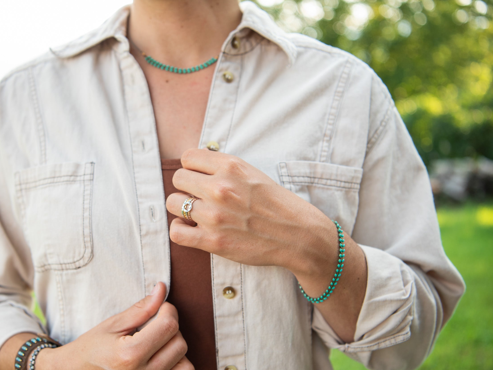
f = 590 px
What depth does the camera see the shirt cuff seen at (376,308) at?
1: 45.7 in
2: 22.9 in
2
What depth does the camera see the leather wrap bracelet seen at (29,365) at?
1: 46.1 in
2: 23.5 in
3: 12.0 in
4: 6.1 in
2
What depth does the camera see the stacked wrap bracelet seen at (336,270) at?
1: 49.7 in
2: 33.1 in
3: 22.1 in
3
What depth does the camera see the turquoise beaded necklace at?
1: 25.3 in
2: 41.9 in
1
